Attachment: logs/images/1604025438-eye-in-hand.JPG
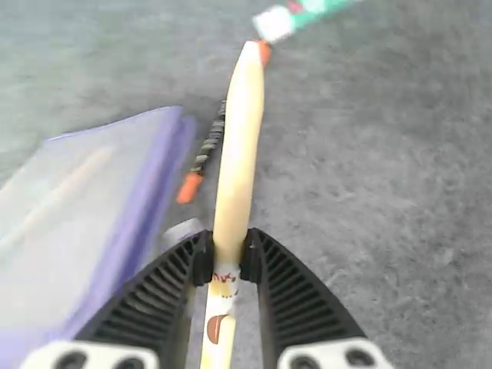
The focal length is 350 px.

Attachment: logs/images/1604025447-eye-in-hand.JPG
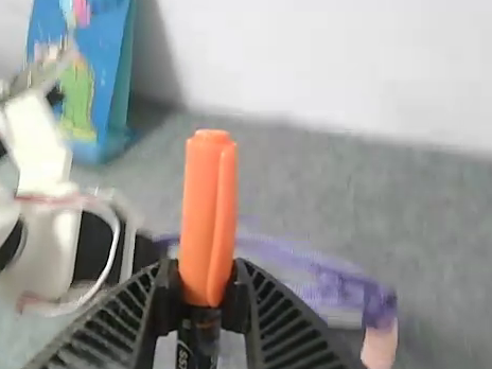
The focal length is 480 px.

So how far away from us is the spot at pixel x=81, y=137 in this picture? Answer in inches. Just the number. 25.9
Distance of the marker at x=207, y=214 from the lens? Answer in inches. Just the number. 4.5
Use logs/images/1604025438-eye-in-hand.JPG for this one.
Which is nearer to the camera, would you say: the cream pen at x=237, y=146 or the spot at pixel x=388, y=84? cream pen at x=237, y=146
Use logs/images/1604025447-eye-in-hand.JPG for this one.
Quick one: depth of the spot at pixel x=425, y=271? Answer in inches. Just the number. 17.1
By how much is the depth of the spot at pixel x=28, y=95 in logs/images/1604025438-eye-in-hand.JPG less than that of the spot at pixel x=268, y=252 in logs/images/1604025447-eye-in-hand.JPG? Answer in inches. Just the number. 7.3
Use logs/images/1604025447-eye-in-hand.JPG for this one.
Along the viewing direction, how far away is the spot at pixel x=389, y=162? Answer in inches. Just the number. 21.7
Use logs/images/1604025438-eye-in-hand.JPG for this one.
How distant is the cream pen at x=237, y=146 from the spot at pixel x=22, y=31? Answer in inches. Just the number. 11.4
